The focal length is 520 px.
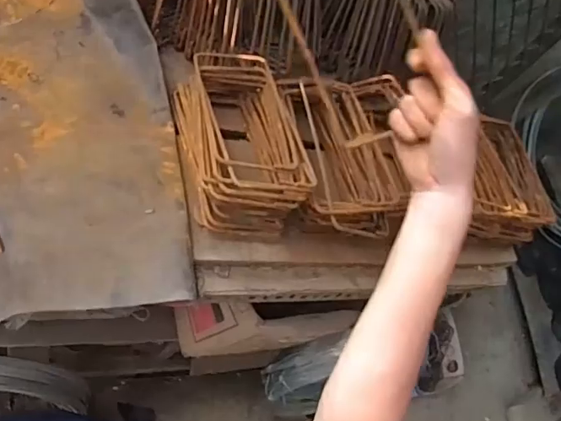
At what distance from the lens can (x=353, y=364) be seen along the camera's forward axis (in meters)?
0.431

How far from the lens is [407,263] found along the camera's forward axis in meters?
0.417

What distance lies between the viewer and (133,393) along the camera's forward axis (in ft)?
4.478

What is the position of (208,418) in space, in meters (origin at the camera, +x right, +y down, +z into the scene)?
(-0.190, 0.625, 1.482)

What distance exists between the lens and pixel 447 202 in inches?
15.86

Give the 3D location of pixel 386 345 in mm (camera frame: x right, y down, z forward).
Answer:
(94, 108, 420)

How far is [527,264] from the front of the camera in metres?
2.400

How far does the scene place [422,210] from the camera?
412 mm

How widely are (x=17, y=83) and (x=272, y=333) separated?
1.563 ft

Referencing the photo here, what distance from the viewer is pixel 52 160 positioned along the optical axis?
0.515 metres

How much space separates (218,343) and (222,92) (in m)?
0.369

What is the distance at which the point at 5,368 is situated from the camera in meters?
0.773

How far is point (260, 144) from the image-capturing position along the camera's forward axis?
63.5cm

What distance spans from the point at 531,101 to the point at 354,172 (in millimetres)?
1794

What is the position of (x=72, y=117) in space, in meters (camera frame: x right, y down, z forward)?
(-0.236, -0.111, 0.559)
